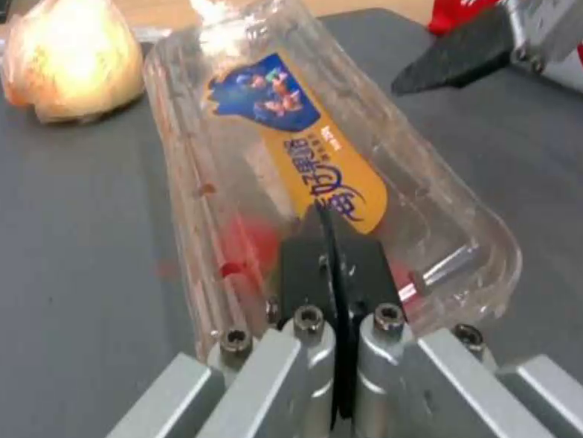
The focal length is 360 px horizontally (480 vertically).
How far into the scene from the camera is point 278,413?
2.95 inches

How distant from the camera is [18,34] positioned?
8.39 inches

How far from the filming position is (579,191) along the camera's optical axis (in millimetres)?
201

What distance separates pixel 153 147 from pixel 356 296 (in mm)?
168

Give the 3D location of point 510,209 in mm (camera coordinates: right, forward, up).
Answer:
(115, 189, 4)

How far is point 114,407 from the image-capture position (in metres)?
0.117

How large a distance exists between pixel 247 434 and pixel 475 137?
0.231 metres

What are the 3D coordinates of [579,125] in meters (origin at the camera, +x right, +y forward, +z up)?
(0.203, 0.255, 0.049)

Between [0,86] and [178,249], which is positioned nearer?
[178,249]

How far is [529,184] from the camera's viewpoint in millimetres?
205

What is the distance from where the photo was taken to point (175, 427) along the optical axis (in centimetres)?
7.0

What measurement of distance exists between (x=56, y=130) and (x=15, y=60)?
37 mm

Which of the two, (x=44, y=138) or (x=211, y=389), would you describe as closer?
(x=211, y=389)

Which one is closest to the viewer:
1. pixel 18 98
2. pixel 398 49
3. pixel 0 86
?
pixel 18 98

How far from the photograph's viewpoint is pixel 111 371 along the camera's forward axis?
125 millimetres

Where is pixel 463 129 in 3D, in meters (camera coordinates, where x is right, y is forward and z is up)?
(0.118, 0.248, 0.046)

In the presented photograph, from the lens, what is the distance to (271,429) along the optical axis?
0.236 feet

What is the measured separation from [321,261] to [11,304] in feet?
0.414

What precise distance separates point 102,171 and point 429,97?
0.235 metres

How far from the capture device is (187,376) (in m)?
0.078

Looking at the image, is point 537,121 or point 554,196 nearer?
point 554,196

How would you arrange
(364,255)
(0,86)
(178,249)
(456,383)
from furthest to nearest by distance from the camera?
(0,86)
(178,249)
(364,255)
(456,383)
